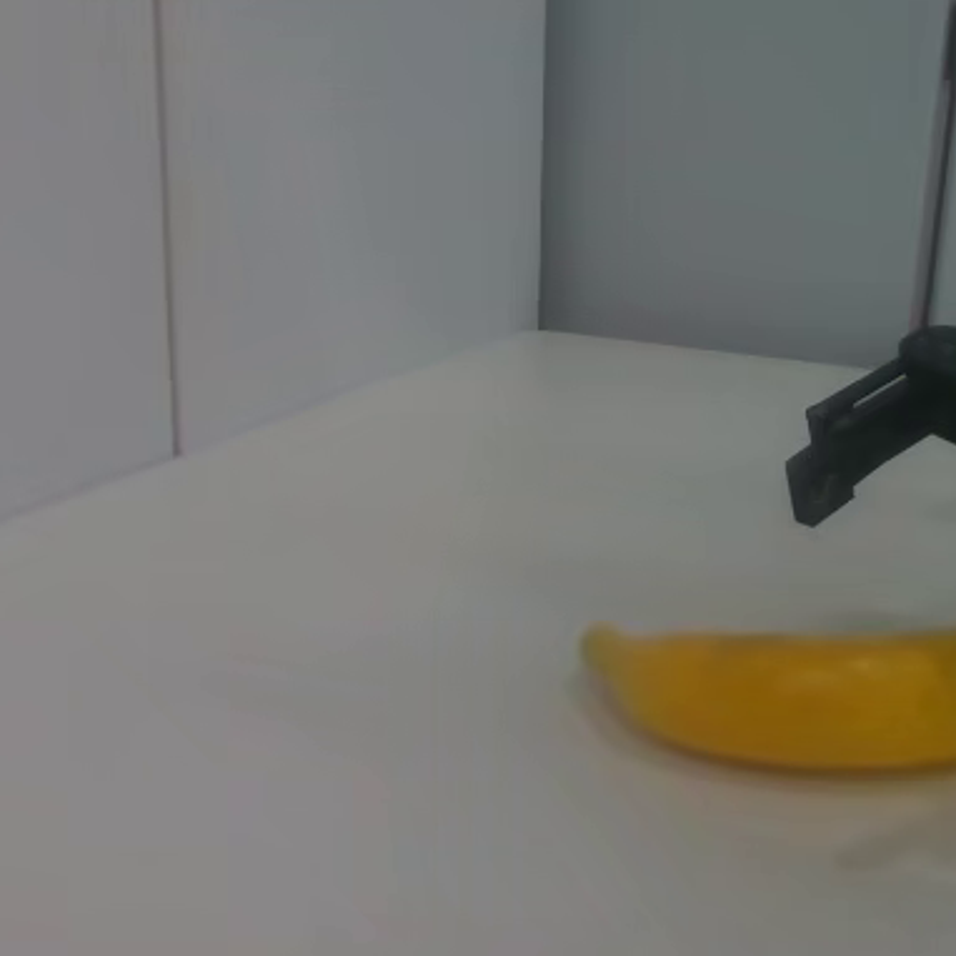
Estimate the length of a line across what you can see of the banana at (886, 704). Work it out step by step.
True size ≈ 3.9 cm
Edges: (884, 633), (889, 770)
Size in pixels = sqrt((889 - 884)^2 + (770 - 633)^2) = 137 px
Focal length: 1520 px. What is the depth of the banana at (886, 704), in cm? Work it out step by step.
Depth = focal length * true size / size in pixels = 1520 * 3.9 / 137 = 43.3 cm
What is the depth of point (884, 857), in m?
0.387
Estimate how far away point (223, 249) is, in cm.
72.8
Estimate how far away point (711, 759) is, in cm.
43.7
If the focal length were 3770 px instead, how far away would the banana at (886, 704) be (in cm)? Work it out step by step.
Depth = focal length * true size / size in pixels = 3770 * 3.9 / 137 = 107.3 cm
